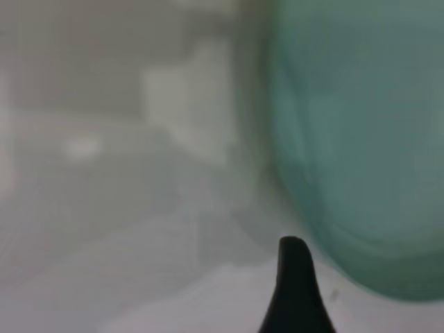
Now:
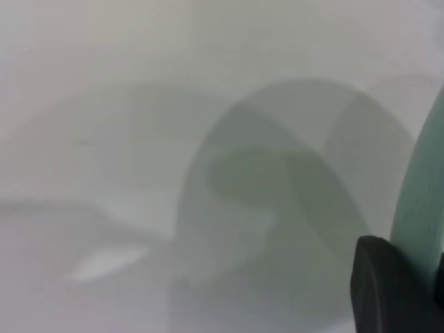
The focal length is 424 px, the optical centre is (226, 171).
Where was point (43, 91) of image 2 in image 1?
out of view
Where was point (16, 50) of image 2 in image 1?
out of view
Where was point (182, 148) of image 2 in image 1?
out of view
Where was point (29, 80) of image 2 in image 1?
out of view
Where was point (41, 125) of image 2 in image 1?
out of view
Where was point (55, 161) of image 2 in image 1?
out of view
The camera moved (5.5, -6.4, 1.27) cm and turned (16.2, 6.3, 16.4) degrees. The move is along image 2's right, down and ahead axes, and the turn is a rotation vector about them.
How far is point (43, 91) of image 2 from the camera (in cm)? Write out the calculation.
Same point in image 1: out of view, so can't triangulate
Depth ≈ 18.7 cm
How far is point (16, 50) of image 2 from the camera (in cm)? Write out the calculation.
Same point in image 1: out of view, so can't triangulate
Depth ≈ 18.5 cm
